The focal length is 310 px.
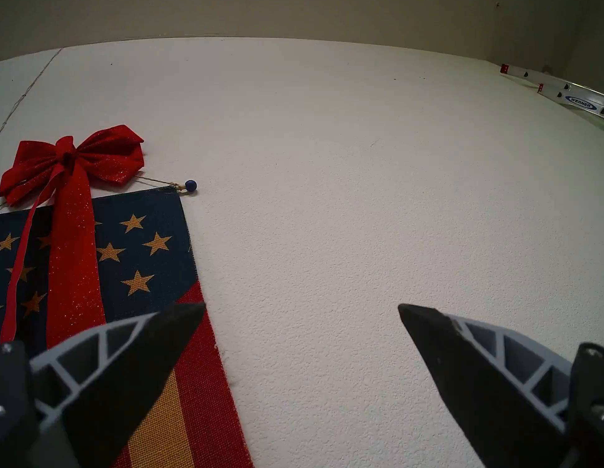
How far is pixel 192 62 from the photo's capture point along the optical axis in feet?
3.485

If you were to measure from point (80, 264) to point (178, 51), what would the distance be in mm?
1199

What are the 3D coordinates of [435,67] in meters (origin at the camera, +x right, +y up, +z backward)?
(0.771, 0.956, -1.626)

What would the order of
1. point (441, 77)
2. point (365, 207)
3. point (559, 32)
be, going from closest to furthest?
point (365, 207) → point (441, 77) → point (559, 32)

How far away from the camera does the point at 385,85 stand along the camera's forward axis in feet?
3.741

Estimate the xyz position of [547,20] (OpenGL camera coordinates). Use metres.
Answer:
(2.303, 1.993, -2.243)

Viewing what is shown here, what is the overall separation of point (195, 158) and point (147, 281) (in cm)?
30.2

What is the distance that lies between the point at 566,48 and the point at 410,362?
163.28 inches

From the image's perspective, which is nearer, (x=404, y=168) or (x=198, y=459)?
(x=198, y=459)

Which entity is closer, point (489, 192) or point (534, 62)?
point (489, 192)

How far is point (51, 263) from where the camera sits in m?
0.329

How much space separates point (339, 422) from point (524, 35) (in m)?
3.412

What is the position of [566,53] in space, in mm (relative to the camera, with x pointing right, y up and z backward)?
(2900, 1966, -2656)

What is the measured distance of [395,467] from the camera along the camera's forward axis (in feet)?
0.795

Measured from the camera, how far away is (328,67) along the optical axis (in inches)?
48.86

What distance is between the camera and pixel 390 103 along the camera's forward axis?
3.207 feet

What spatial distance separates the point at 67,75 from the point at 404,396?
1.271 m

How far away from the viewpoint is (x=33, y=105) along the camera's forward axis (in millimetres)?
683

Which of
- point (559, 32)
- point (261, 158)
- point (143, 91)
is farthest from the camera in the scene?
point (559, 32)

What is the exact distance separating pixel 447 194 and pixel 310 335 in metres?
0.428

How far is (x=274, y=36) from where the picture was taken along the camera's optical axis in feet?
5.205

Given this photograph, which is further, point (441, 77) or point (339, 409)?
point (441, 77)

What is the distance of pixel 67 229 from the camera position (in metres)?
0.360
